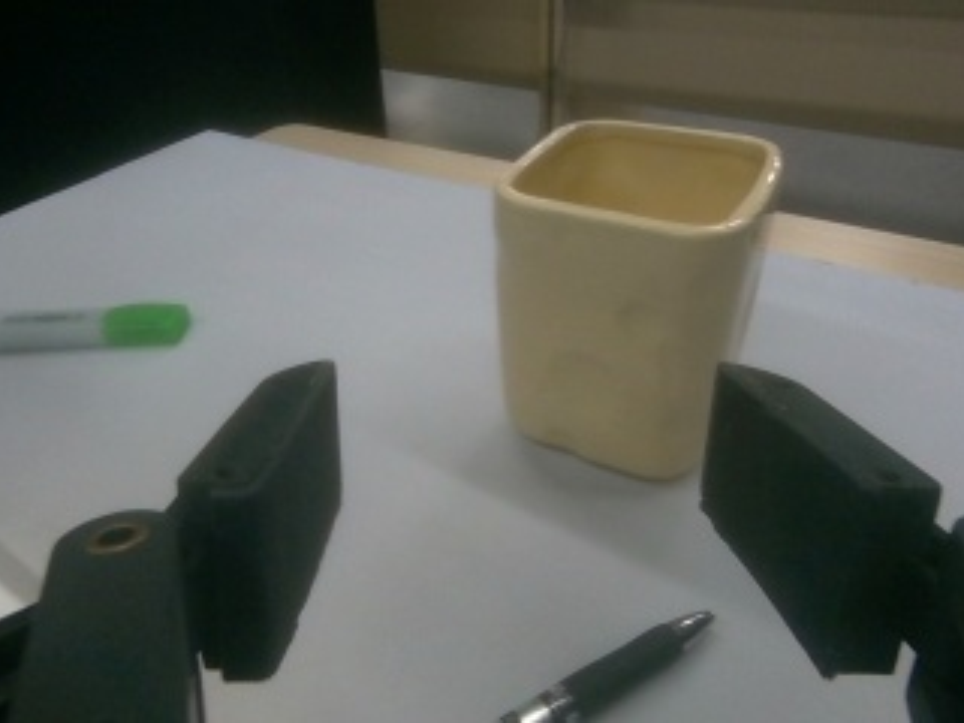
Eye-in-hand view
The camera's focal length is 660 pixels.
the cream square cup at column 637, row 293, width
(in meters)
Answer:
The cream square cup at column 637, row 293: about 0.084 m.
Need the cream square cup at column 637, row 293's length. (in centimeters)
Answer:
About 13.2 cm.
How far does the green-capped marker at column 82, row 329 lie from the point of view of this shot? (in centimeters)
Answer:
Maybe 35.4 cm.
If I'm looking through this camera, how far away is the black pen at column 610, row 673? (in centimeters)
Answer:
Somewhere near 19.1 cm.
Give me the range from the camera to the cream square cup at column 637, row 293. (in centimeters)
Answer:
20.6 cm or so.
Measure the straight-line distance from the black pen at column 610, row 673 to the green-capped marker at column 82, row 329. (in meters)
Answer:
0.317 m or so.
